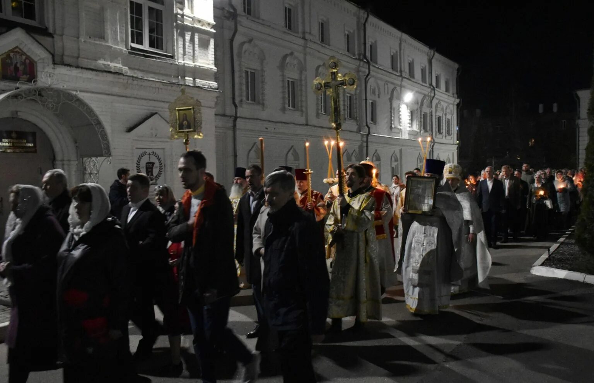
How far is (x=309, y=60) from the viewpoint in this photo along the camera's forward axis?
73.7 ft

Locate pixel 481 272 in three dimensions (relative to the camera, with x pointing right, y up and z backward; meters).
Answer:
(2.80, -1.23, -7.74)

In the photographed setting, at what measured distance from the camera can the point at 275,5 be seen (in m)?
20.4

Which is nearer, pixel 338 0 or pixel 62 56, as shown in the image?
pixel 62 56

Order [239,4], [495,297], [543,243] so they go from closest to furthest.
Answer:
[495,297]
[543,243]
[239,4]

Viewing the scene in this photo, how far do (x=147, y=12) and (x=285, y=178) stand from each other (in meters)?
10.9

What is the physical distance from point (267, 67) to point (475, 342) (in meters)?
16.1

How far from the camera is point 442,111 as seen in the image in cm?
3781

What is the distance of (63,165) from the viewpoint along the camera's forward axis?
1119cm

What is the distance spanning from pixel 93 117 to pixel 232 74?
8.33 metres

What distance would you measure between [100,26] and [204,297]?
31.8ft

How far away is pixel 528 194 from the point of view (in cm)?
1500

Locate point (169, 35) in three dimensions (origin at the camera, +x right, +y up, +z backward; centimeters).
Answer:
(-335, 408, -1338)

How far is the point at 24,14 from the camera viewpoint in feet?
34.3

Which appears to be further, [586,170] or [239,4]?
[239,4]

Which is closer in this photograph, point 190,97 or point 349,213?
point 349,213

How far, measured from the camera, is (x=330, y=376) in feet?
15.5

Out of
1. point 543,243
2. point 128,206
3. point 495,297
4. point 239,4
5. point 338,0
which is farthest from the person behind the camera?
point 338,0

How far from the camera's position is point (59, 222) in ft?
15.6

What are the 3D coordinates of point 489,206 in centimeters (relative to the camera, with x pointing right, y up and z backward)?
(497, -38, -1313)

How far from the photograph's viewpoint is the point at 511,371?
4785 mm

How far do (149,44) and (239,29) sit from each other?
5.91 metres

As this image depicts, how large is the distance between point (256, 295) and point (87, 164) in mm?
7396
